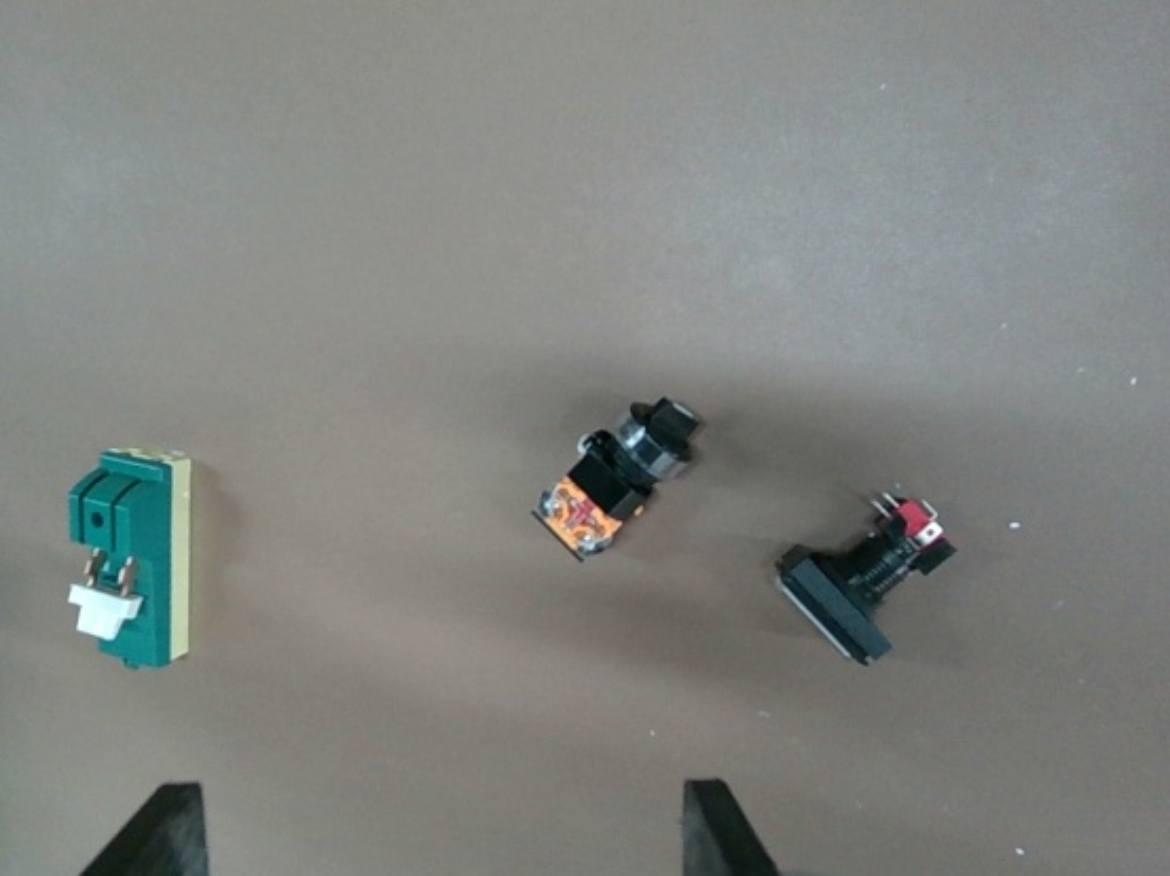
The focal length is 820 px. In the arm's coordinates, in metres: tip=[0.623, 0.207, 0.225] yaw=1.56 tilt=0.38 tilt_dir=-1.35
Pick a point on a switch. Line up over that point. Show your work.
Switch: pixel (134, 555)
Spot straight below the gripper: (655, 542)
Error right in the picture: about -0.269 m
Error up in the picture: about -0.018 m
Picture right, in the arm's axes = (cos(yaw), sin(yaw)) = (cos(1.56), sin(1.56)) = (0.011, 1.000)
Picture up, in the arm's axes = (-sin(yaw), cos(yaw)) = (-1.000, 0.011)
Move = error right * picture right + error up * picture up = -0.269 * (0.011, 1.000) + (-0.018) * (-1.000, 0.011) = (0.015, -0.269) m
New position = tip + move = (0.623, 0.207) + (0.015, -0.269) = (0.638, -0.062) m
Distance to move = sqrt(0.015^2 + (-0.269)^2) = 0.269 m
Lined up before moving (within 0.02 m)? 0.269 >= 0.02, so no
